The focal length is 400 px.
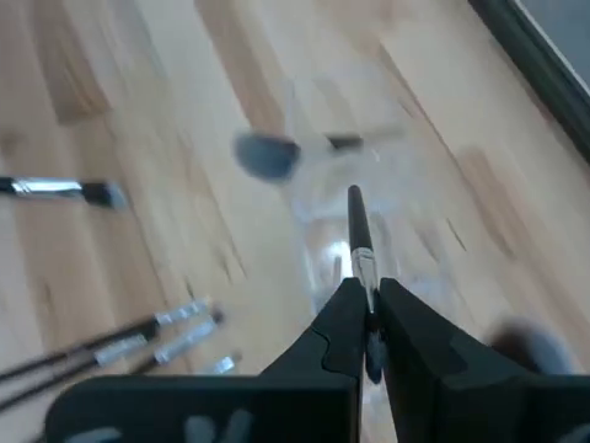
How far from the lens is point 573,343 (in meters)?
0.247

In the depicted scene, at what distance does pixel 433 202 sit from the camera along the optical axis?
28.3 centimetres

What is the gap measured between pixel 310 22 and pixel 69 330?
0.967 feet

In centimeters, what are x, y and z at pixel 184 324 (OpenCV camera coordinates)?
(-7.0, 6.6, 26.2)

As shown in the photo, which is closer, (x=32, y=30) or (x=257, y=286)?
(x=257, y=286)

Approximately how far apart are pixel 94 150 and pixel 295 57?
0.171m

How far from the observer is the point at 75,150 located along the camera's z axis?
0.307 meters

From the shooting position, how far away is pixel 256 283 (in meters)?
0.269

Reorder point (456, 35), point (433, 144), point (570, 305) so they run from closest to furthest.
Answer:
point (570, 305) < point (433, 144) < point (456, 35)

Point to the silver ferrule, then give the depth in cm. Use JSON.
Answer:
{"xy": [360, 260], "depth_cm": 11.5}

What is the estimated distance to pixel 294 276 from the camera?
0.885 feet

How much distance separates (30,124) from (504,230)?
14.11 inches

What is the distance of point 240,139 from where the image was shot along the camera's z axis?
306mm

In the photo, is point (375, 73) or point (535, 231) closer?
point (535, 231)

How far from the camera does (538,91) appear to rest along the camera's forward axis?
309 mm

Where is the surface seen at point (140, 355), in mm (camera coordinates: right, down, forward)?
(-95, 83, 257)

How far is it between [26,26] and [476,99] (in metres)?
0.372

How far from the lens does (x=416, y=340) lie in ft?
0.225
